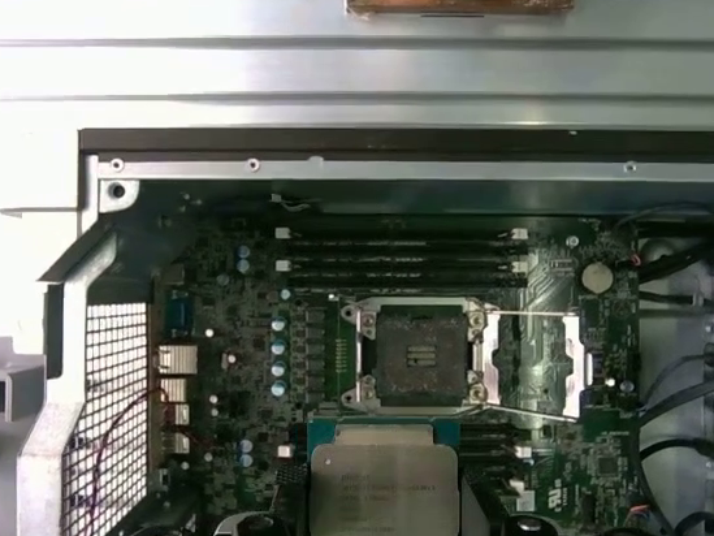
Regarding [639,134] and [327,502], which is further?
[639,134]

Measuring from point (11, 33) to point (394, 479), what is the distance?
0.405m

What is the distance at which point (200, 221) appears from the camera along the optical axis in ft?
1.072

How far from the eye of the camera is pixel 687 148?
7.52 inches

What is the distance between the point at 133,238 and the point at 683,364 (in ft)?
1.155

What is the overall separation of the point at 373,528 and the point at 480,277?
21.4cm

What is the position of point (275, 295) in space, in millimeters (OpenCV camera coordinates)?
(-53, 18, 334)

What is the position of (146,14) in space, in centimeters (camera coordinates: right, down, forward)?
(-14.9, -17.8, 36.4)

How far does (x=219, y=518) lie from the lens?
328mm

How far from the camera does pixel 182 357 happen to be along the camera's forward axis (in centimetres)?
30.3

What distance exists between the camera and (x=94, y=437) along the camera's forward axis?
0.222m

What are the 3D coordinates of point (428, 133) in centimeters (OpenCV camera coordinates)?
(2.6, -4.9, 18.8)

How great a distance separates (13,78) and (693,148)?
0.414 metres

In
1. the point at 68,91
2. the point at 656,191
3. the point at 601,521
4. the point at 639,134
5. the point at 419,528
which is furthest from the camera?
the point at 68,91

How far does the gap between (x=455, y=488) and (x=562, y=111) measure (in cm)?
30.1

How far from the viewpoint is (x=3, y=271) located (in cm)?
35.5

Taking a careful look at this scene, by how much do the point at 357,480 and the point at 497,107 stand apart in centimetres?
29.5

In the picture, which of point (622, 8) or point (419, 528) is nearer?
point (419, 528)

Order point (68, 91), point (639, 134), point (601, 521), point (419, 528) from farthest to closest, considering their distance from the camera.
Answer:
point (68, 91)
point (601, 521)
point (639, 134)
point (419, 528)

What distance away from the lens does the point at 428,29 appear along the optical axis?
0.366 meters

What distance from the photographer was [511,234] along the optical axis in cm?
32.4

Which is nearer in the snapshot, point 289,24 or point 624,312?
point 624,312

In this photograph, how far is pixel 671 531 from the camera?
0.323 meters
